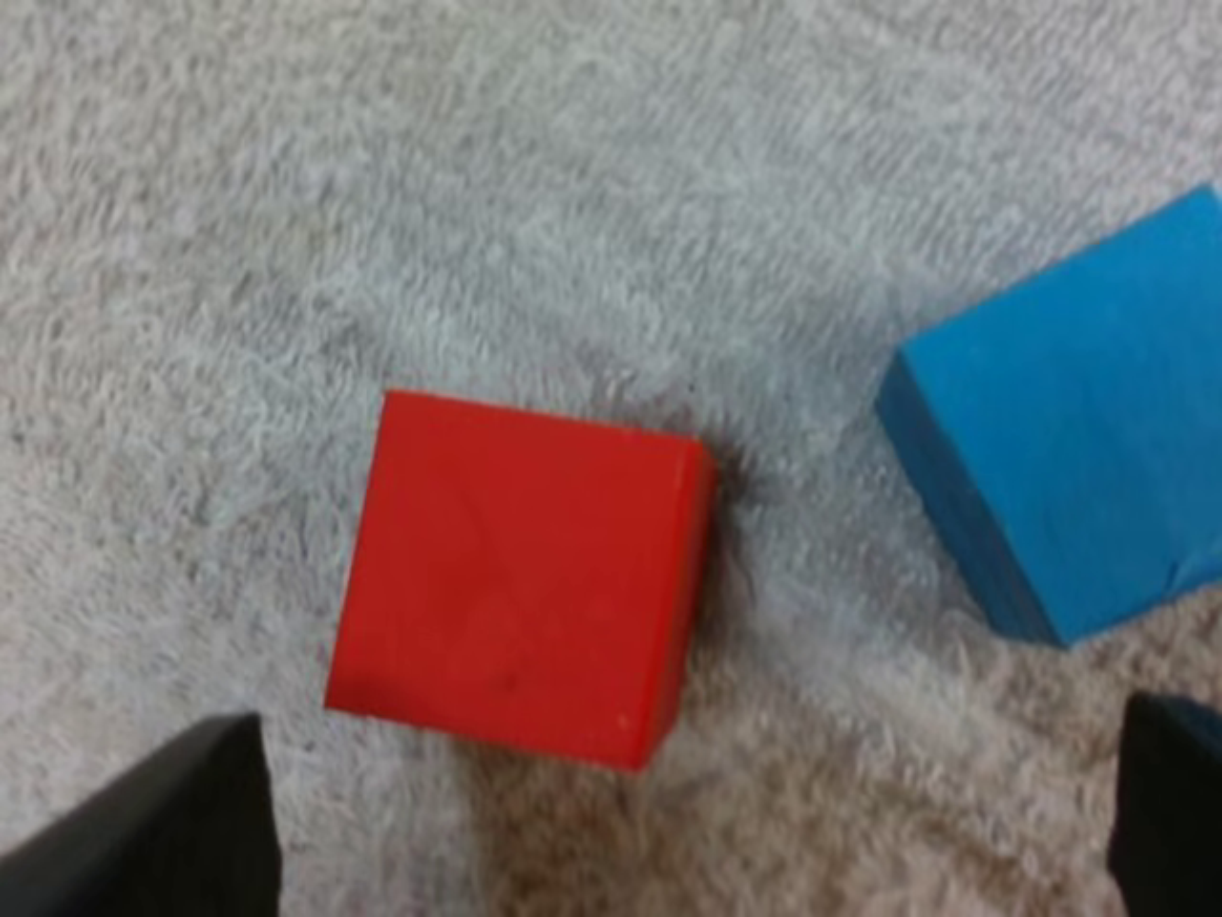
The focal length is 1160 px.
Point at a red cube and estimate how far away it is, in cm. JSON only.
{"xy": [524, 583], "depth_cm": 14.3}
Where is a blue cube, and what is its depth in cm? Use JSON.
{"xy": [1054, 415], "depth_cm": 12.8}
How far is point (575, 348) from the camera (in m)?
0.184
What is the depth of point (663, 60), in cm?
18.7
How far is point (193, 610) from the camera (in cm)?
18.7
